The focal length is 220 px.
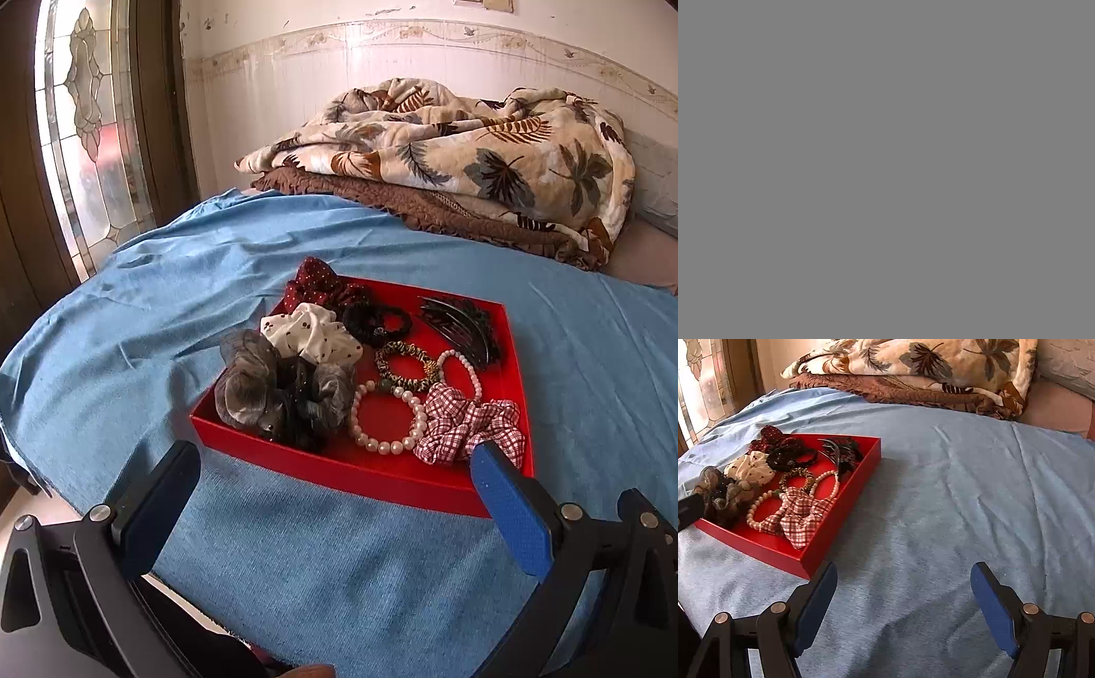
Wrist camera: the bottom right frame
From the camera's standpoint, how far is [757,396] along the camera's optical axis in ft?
3.353

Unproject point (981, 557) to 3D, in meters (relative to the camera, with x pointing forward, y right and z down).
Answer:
(0.203, 0.097, 0.051)

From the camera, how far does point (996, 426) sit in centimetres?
45.1

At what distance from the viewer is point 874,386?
1.921 ft

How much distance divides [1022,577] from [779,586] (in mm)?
242

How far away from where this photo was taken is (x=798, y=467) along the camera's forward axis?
33.0 centimetres

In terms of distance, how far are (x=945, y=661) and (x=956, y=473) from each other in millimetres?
258

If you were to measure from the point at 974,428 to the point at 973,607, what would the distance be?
1.318 ft

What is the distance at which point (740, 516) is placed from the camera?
0.791ft

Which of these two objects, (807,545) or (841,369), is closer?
(807,545)

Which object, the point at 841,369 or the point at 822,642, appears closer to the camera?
the point at 822,642

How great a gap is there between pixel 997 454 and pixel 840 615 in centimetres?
36.4

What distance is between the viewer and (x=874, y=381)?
57.7 cm

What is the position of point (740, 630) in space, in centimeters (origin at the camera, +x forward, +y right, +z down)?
(5.9, -5.8, 4.7)

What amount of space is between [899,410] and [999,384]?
0.298 metres

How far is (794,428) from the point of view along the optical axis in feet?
1.541

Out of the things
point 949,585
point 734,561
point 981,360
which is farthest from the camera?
point 981,360

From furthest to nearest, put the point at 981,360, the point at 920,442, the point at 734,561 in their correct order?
the point at 981,360 > the point at 920,442 > the point at 734,561

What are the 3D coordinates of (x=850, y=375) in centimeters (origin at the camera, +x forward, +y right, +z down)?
(60.8, -12.6, -43.4)

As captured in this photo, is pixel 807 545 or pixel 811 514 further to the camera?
pixel 811 514

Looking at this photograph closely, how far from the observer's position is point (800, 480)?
0.306m

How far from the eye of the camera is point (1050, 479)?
0.292 meters

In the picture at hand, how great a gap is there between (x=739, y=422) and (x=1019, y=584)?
857 millimetres
